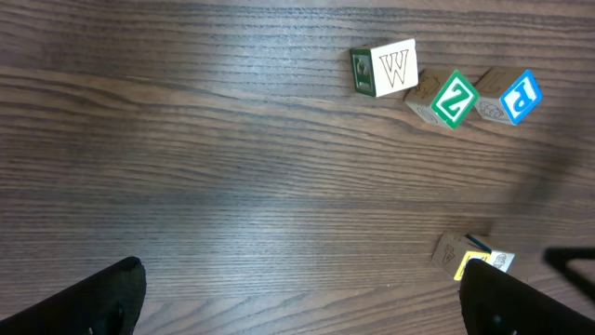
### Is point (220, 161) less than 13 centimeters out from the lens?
No

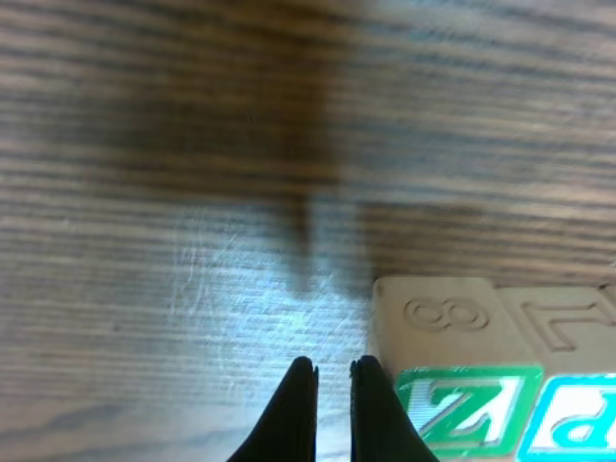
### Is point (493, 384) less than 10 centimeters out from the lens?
Yes

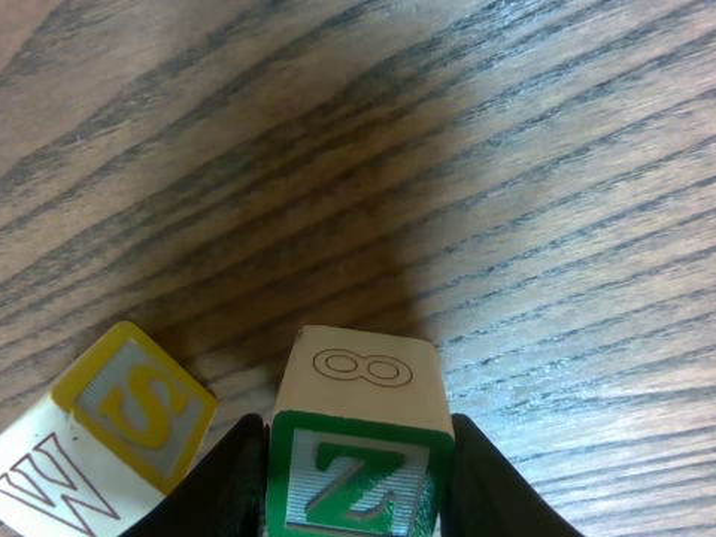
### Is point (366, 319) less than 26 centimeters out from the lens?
Yes

